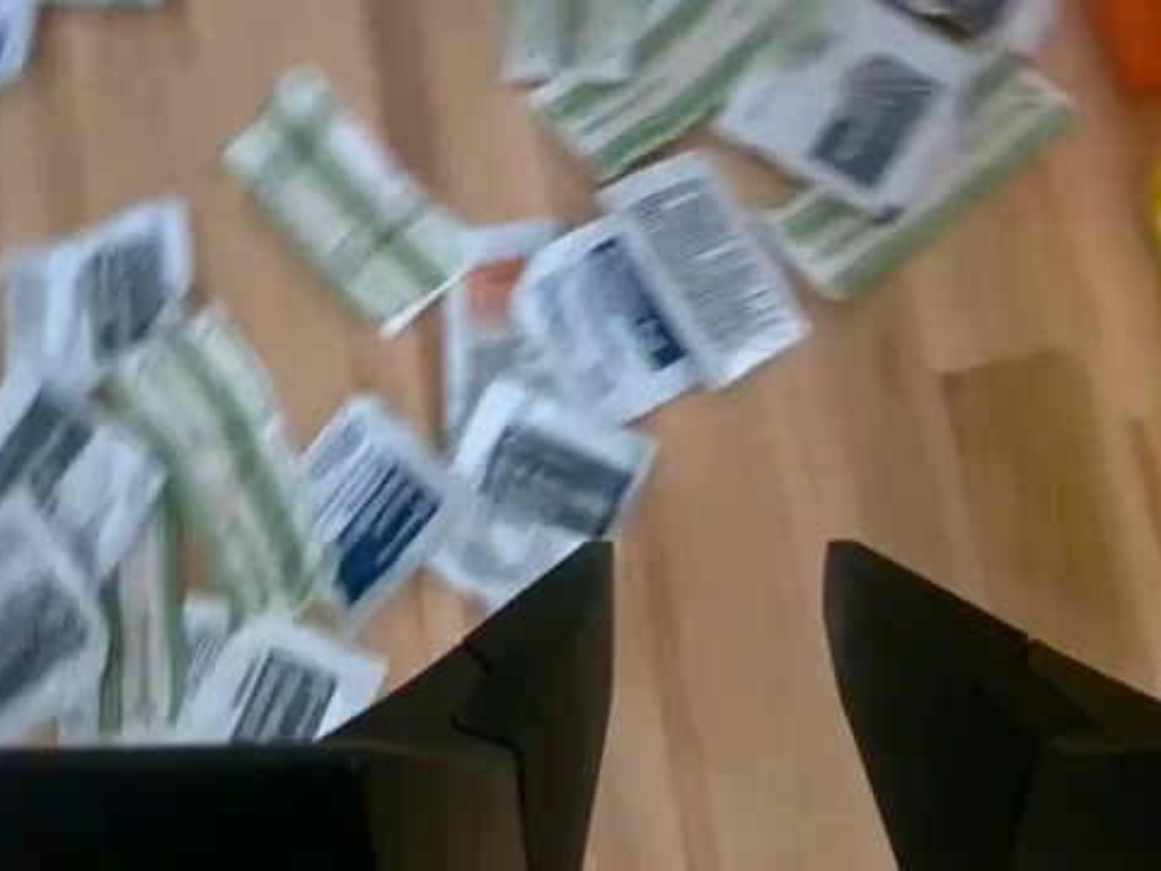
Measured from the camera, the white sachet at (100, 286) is 214 mm away.
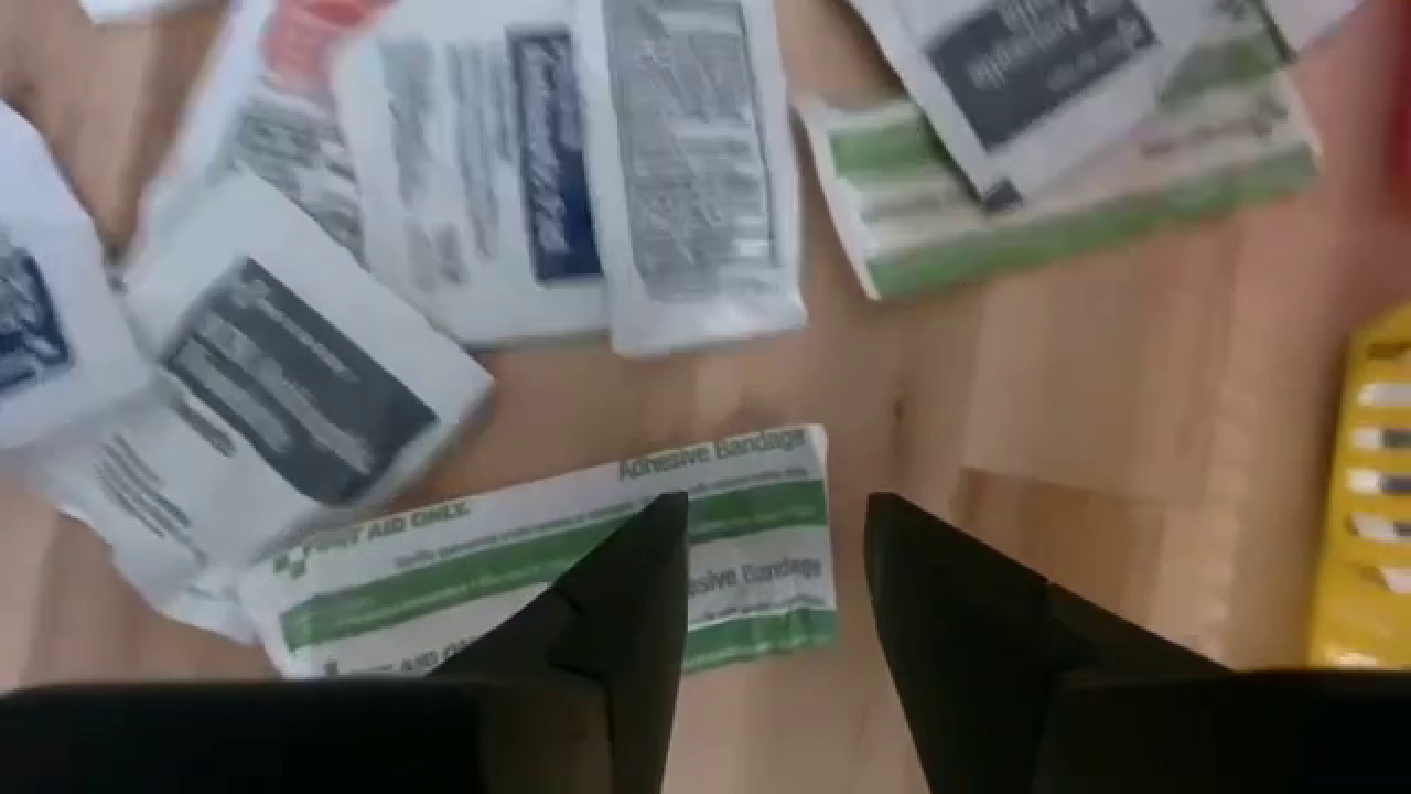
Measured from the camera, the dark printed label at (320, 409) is 101 mm away.
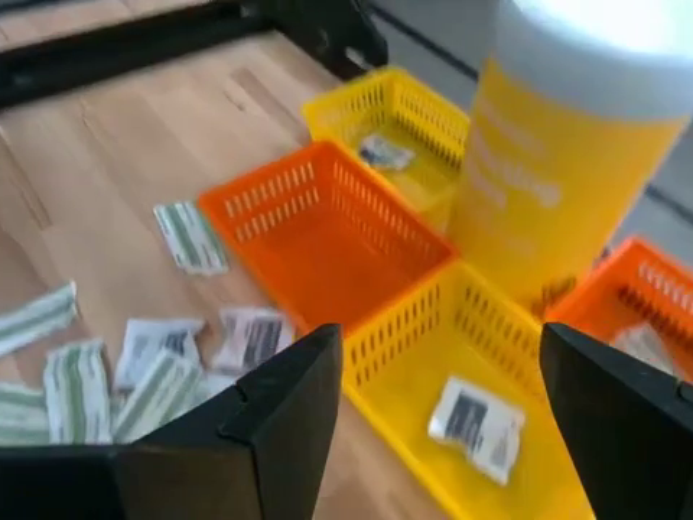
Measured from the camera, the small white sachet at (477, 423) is 290 mm away.
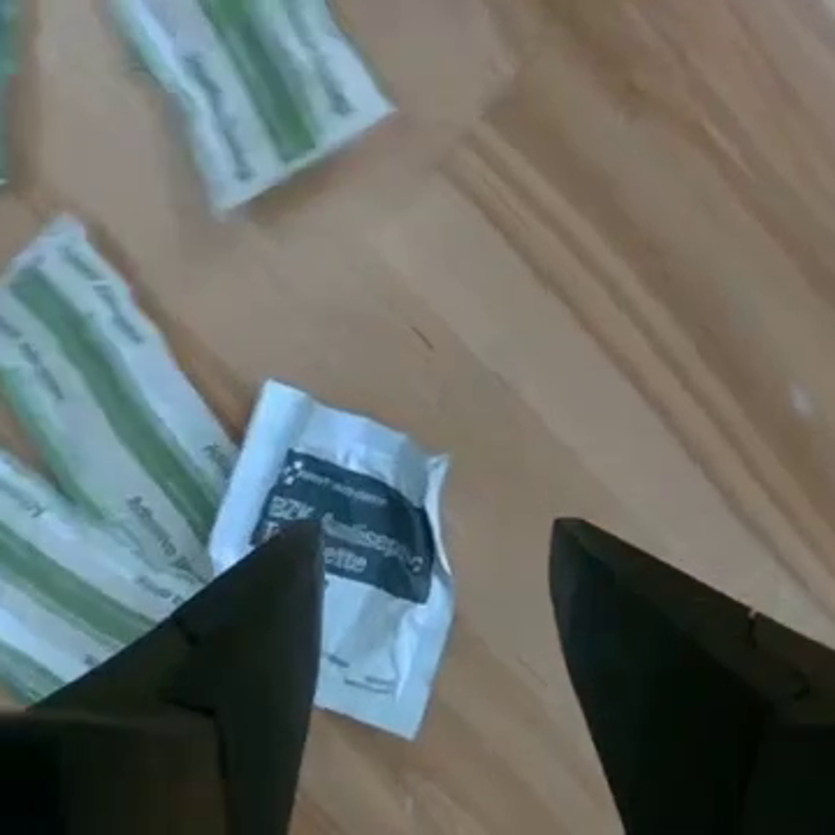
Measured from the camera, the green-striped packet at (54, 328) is 143 mm away.
